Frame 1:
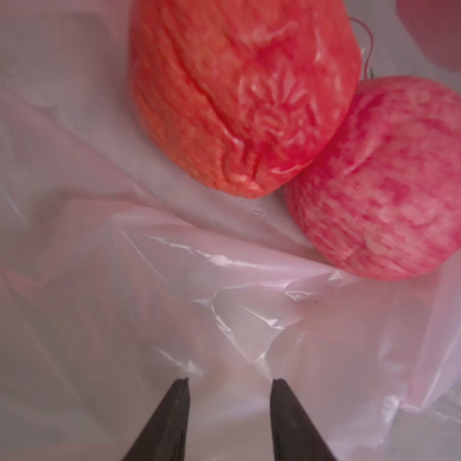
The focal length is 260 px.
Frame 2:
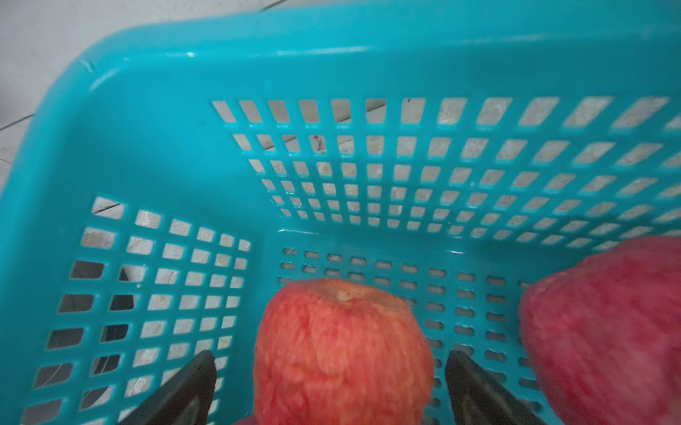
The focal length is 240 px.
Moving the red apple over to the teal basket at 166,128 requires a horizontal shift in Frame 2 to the left.
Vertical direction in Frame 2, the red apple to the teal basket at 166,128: up.
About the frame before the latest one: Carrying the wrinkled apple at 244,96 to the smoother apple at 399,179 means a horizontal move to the right in the frame.
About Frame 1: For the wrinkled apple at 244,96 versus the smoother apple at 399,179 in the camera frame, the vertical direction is up.
